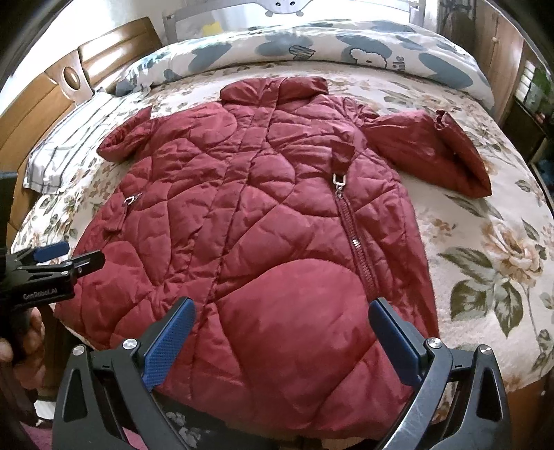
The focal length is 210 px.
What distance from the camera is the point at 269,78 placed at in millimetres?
435

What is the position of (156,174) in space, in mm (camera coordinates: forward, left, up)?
(312, 215, 108)

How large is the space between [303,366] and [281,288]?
0.071 m

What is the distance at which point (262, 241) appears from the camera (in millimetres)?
218

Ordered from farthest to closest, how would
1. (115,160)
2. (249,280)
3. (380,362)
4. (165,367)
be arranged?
(115,160), (249,280), (380,362), (165,367)

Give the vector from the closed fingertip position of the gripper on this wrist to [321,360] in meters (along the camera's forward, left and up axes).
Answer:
(0.012, -0.030, -0.058)

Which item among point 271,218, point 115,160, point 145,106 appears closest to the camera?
point 271,218

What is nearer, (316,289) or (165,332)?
(165,332)

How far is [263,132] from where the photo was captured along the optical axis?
0.343 meters

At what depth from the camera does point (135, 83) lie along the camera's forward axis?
0.720 metres

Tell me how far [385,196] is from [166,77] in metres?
1.139

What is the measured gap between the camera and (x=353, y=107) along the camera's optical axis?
14.46 inches

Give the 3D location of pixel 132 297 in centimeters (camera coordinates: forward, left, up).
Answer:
(19.2, 16.9, -6.8)

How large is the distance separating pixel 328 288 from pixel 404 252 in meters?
0.085

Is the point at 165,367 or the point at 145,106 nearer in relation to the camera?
the point at 165,367

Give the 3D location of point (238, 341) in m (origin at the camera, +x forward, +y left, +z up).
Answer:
(0.163, 0.037, -0.088)

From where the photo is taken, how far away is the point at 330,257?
8.28 inches

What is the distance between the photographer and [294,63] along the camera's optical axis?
2.124 ft

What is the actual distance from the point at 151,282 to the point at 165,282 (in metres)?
0.023

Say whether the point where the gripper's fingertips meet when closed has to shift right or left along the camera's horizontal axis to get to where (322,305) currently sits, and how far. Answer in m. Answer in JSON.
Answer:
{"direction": "right", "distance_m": 0.033}

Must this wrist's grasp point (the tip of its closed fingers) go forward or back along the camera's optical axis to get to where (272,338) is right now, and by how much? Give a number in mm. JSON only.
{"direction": "forward", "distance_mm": 25}

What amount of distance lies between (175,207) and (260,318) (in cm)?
18.9

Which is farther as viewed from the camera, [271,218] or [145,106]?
[145,106]

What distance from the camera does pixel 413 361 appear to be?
0.204ft

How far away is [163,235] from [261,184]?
0.472 ft

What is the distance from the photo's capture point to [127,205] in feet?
0.936

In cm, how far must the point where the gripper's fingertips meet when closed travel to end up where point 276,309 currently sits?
4.6
